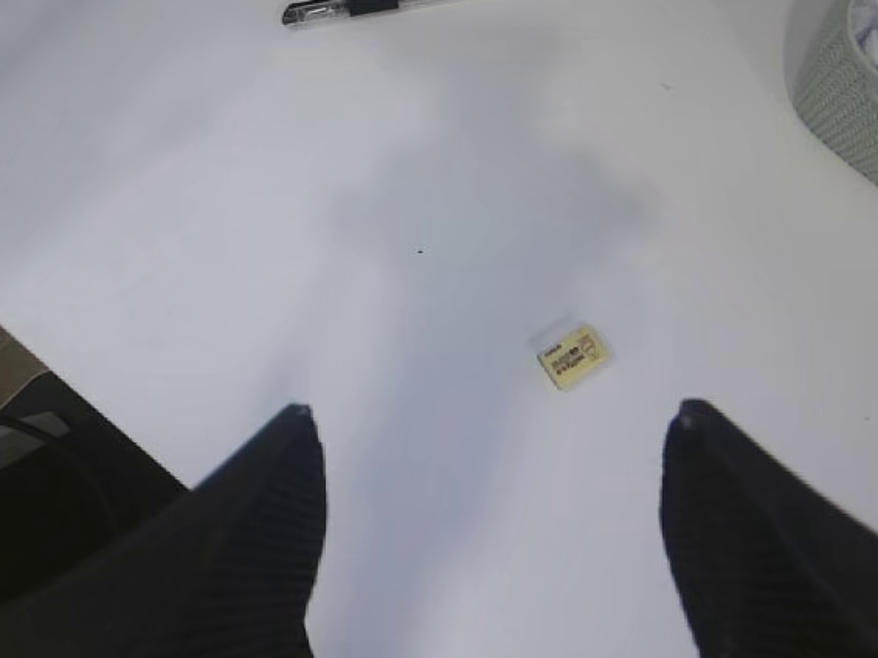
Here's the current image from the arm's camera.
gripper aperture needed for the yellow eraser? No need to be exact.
~23 millimetres
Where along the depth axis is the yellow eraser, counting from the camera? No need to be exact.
~410 millimetres
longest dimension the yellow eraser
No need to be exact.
~35 millimetres
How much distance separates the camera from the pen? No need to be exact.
~450 millimetres
